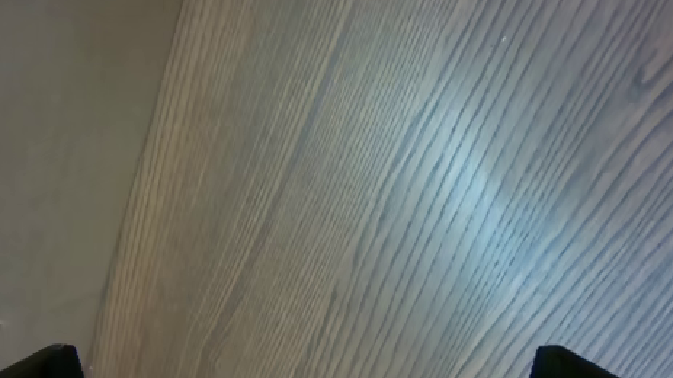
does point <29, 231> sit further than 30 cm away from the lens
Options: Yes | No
Yes
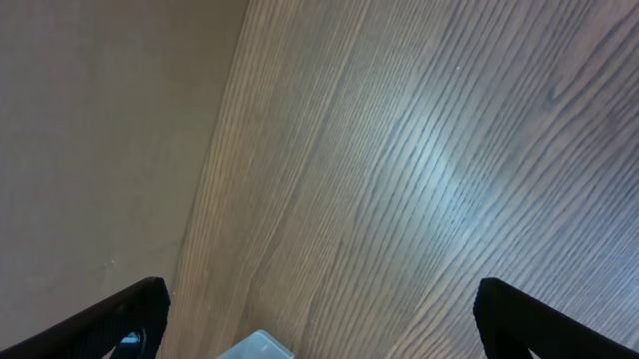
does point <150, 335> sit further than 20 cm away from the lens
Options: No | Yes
No
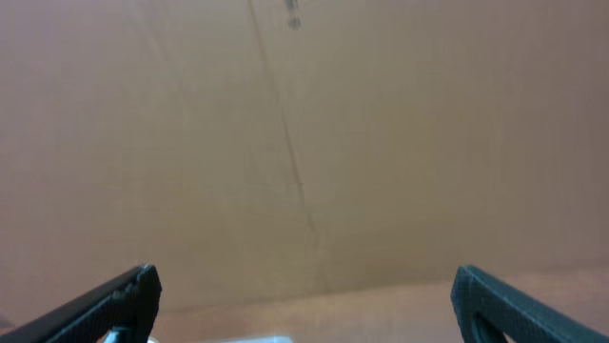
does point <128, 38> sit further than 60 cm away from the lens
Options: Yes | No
No
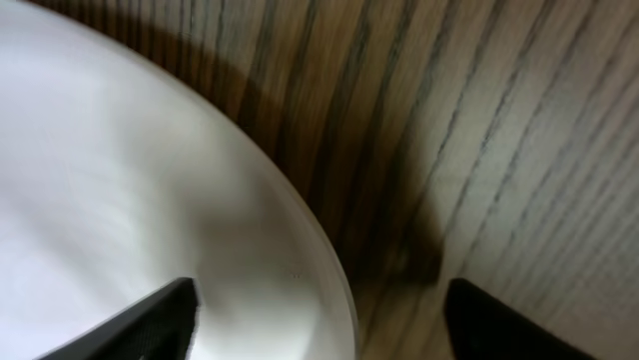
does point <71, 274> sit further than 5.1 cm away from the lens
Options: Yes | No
Yes
